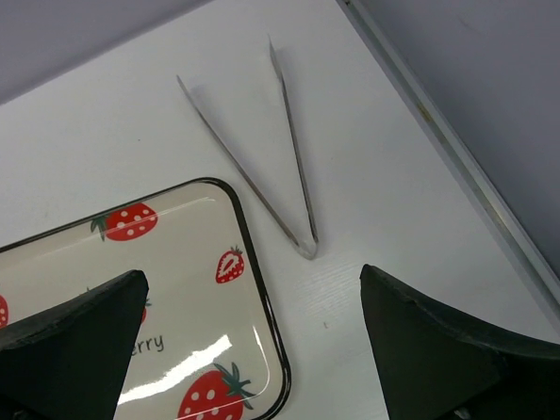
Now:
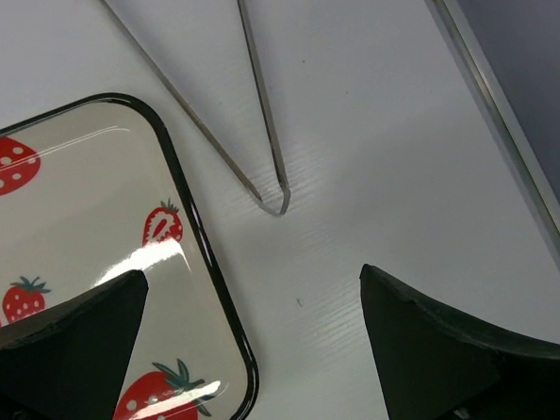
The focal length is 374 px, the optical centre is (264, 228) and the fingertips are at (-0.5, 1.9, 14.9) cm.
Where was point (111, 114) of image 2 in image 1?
[205, 190]
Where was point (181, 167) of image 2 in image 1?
[247, 224]
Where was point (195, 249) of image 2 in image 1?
[252, 280]
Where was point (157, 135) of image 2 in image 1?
[233, 203]
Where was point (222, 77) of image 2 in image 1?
[277, 167]
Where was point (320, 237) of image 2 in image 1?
[342, 277]
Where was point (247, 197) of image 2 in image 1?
[290, 247]
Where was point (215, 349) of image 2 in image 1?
[260, 356]
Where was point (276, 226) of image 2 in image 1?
[310, 268]
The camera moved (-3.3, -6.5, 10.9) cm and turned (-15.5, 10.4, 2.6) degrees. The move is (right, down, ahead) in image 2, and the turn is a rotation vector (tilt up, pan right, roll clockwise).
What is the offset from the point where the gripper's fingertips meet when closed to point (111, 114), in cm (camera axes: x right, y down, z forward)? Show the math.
In image 1: (205, 190)
Lens distortion: small
Without the rotation = (205, 190) rotated by (15.5, -10.4, -2.6) degrees = (121, 82)
Disparity in y = 82 − 114 = -32 px
Pixels from centre = 82 − 228 = -146 px
Depth = (focal length × move down − pixels from centre × move ahead) / disparity = (374 × (-6.5) − (-146) × 10.9) / (-32) = (-2431 − (-1591.4)) / (-32) = -839.6 / (-32) = 26.2 cm
Right of the camera = (x − centre x) × depth / focal length = (111 − 264) × 26.2 / 374 = -10.7 cm
Down from the camera = (y − centre y) × depth / focal length = (114 − 228) × 26.2 / 374 = -8.0 cm
Offset = (right, down, depth) − fingertips = (-10.7, -8.0, 26.2) − (-0.5, 1.9, 14.9) = (-10.2, -9.9, 11.3) cm
Between the fingers? no
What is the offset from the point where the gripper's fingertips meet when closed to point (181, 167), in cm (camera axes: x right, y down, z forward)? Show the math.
In image 1: (247, 224)
Lens distortion: small
Without the rotation = (247, 224) rotated by (15.5, -10.4, -2.6) degrees = (172, 121)
Disparity in y = 121 − 167 = -46 px
Pixels from centre = 121 − 228 = -107 px
Depth = (focal length × move down − pixels from centre × move ahead) / disparity = (374 × (-6.5) − (-107) × 10.9) / (-46) = (-2431 − (-1166.3)) / (-46) = -1264.7 / (-46) = 27.5 cm
Right of the camera = (x − centre x) × depth / focal length = (181 − 264) × 27.5 / 374 = -6.1 cm
Down from the camera = (y − centre y) × depth / focal length = (167 − 228) × 27.5 / 374 = -4.5 cm
Offset = (right, down, depth) − fingertips = (-6.1, -4.5, 27.5) − (-0.5, 1.9, 14.9) = (-5.6, -6.4, 12.6) cm
Between the fingers? no
